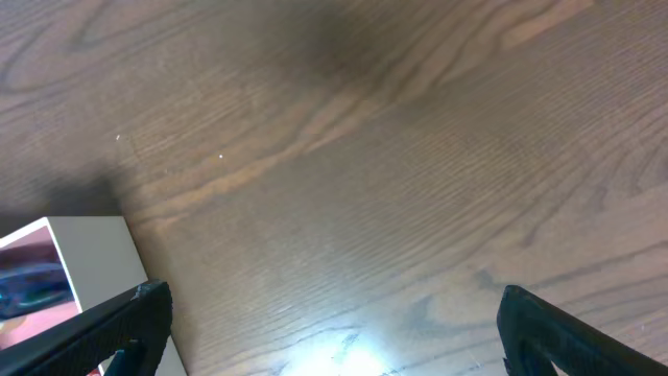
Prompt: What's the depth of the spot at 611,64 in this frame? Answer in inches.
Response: Roughly 12.9 inches

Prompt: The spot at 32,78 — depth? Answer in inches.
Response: Roughly 15.7 inches

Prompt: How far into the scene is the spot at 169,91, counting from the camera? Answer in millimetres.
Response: Roughly 377 millimetres

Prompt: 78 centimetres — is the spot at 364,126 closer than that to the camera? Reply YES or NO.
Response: YES

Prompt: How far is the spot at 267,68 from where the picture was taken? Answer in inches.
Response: Roughly 14.4 inches

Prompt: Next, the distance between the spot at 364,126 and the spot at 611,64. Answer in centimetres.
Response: Roughly 24.6 centimetres

